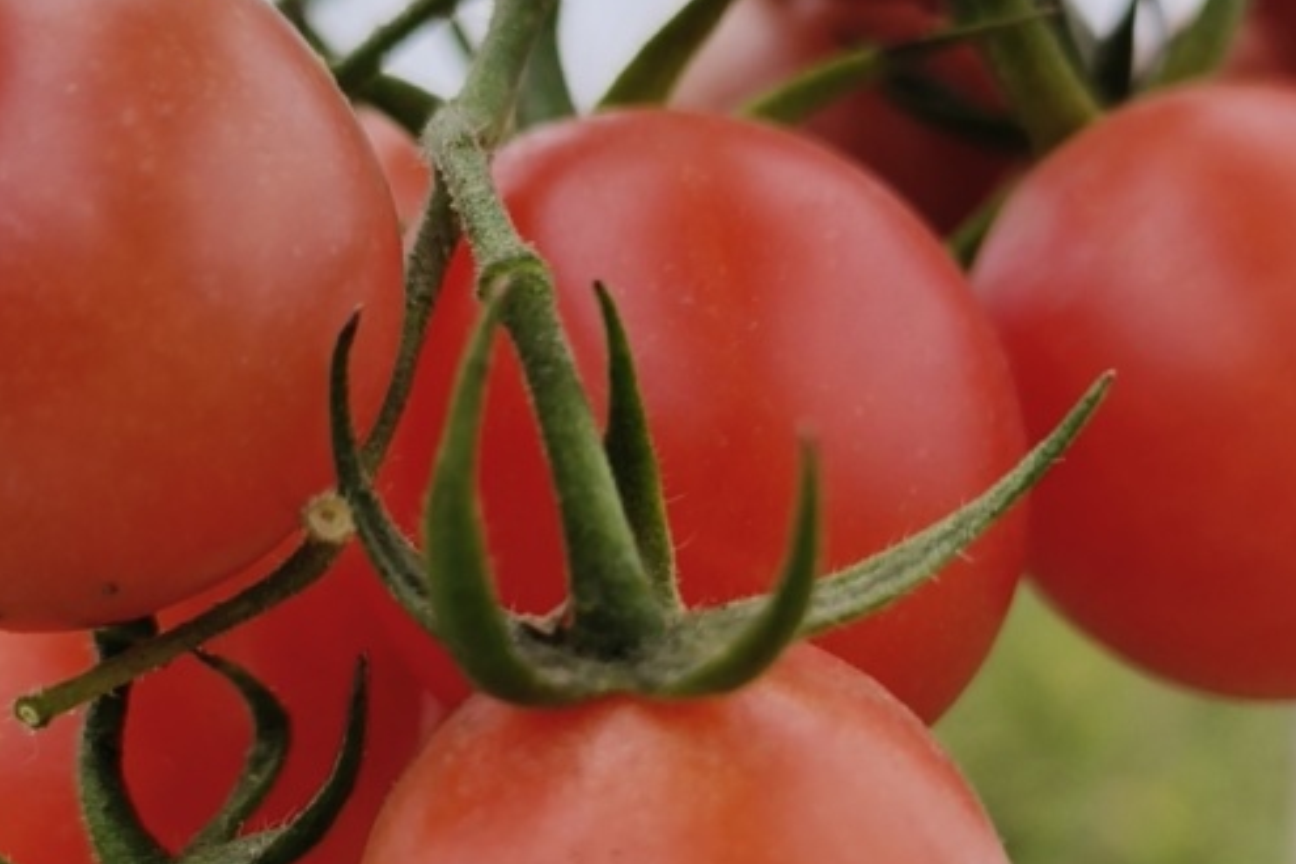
The green calyx seen at (637, 582) lies at roughly 12.0 cm from the camera.
